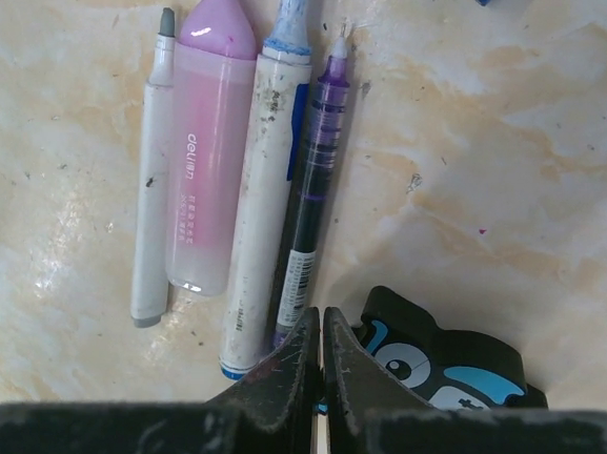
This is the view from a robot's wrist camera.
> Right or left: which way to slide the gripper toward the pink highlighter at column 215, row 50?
For alignment with the pink highlighter, the direction of travel is left.
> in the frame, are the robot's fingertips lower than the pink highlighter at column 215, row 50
Yes.
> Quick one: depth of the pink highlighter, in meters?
The z-distance from the camera to the pink highlighter is 0.119 m.
